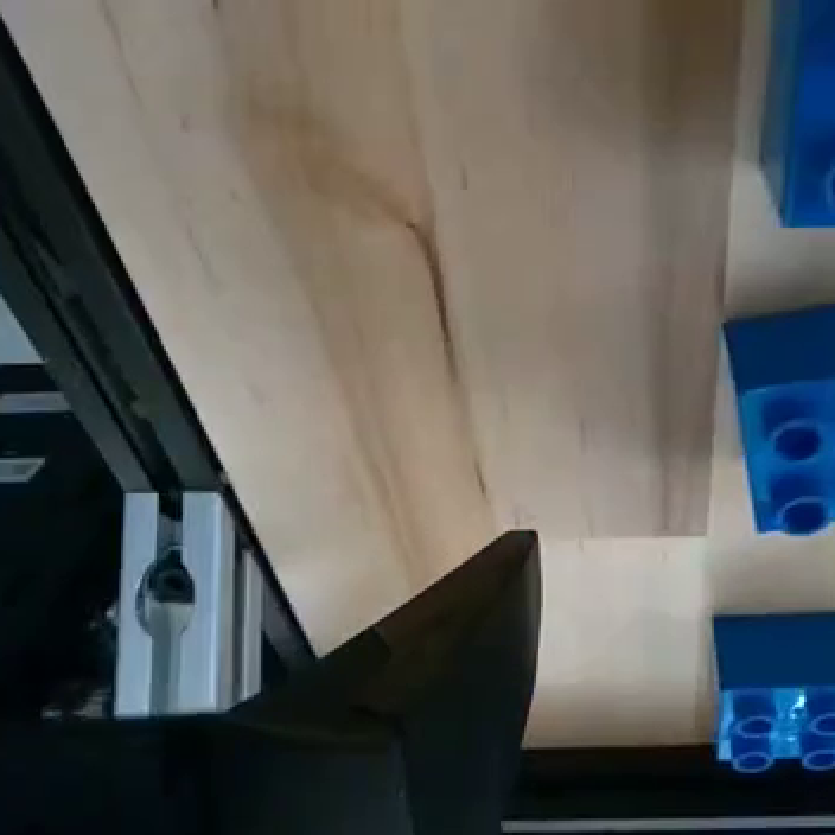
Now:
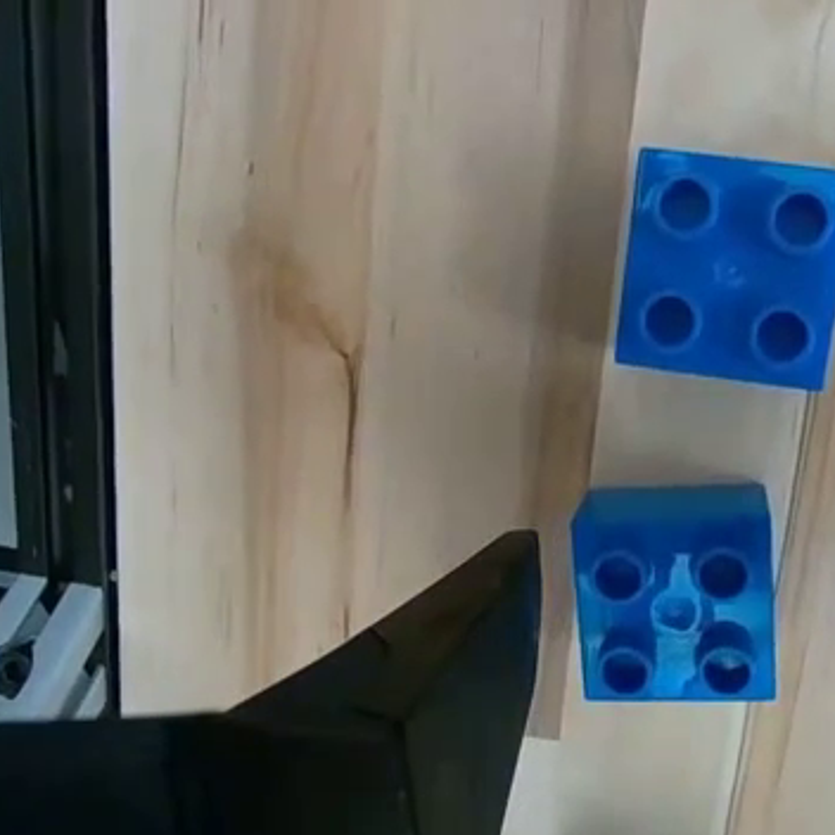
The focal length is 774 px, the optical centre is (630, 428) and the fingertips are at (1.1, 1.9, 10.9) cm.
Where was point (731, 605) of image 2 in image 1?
out of view
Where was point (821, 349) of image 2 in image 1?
out of view
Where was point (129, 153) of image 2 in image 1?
[35, 33]
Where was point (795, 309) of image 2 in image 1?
out of view
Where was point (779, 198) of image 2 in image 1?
out of view
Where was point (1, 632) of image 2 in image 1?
[144, 547]
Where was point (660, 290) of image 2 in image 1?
out of view
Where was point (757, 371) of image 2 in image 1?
out of view
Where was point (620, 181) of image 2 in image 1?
out of view
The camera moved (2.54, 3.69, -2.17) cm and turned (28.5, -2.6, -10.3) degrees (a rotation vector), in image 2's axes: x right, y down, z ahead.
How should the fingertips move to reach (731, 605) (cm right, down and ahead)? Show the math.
Match in image 1: out of view, so can't triangulate
Depth by eye ≈ 12.1 cm
Right of the camera = (x - centre x) · depth / focal length = (731 - 630) · 12.1 / 774 = 1.6 cm
Down from the camera = (y - centre y) · depth / focal length = (605 - 428) · 12.1 / 774 = 2.8 cm
From the fingertips = (right, down, depth) - fingertips = (1.6, 2.8, 12.1) - (1.1, 1.9, 10.9) = (0.5, 0.9, 1.2) cm
Would closing now pinch that exact spot? maybe
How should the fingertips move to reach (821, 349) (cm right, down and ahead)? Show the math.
Match in image 1: out of view, so can't triangulate
Depth by eye ≈ 11.1 cm
Right of the camera = (x - centre x) · depth / focal length = (821 - 630) · 11.1 / 774 = 2.7 cm
Down from the camera = (y - centre y) · depth / focal length = (349 - 428) · 11.1 / 774 = -1.1 cm
From the fingertips = (right, down, depth) - fingertips = (2.7, -1.1, 11.1) - (1.1, 1.9, 10.9) = (1.6, -3.0, 0.2) cm
Would closing now pinch that exact spot? no
